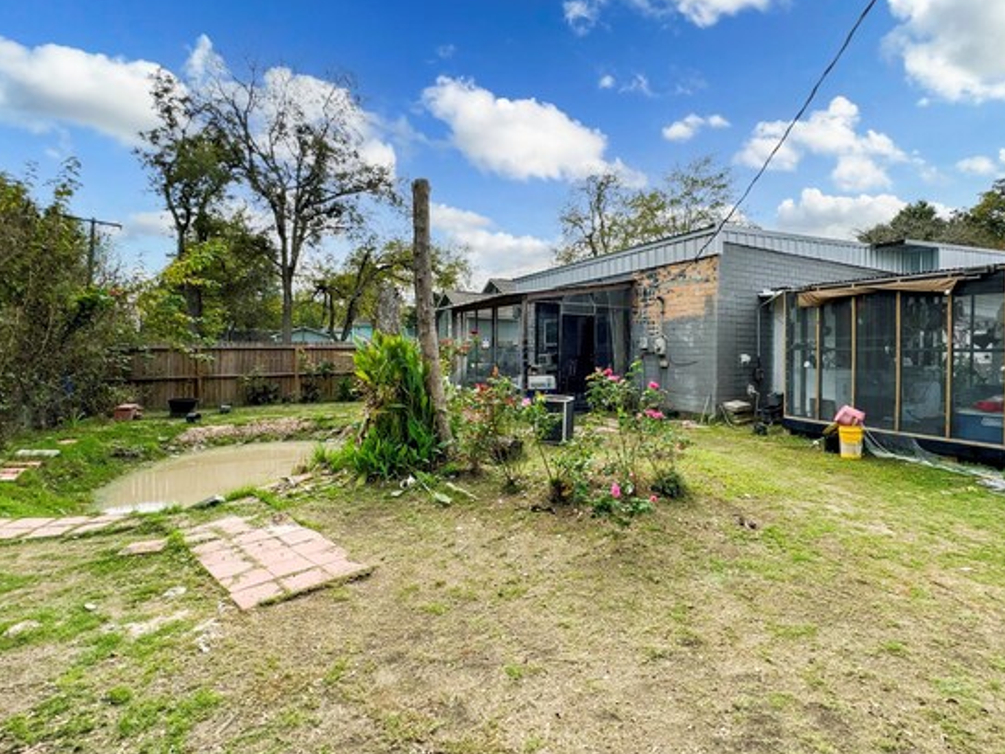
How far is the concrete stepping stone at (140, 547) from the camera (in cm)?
334.6
